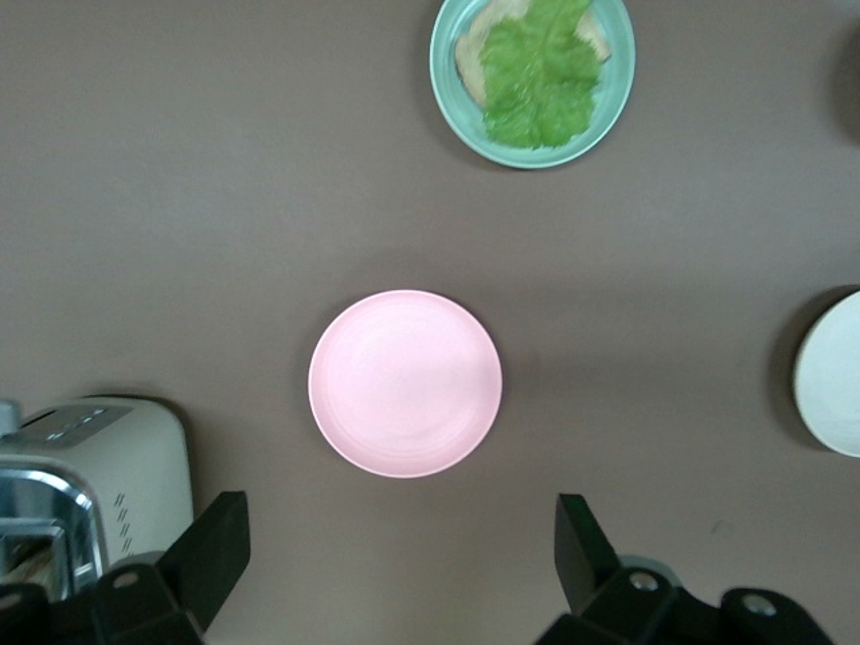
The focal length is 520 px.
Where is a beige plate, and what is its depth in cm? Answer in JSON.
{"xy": [836, 372], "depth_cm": 57.3}
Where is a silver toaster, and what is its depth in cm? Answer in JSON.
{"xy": [79, 470], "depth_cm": 39.3}
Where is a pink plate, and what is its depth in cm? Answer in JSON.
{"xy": [405, 383], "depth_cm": 55.8}
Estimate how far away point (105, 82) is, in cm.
49.6
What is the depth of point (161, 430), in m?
0.503
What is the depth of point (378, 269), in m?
0.542
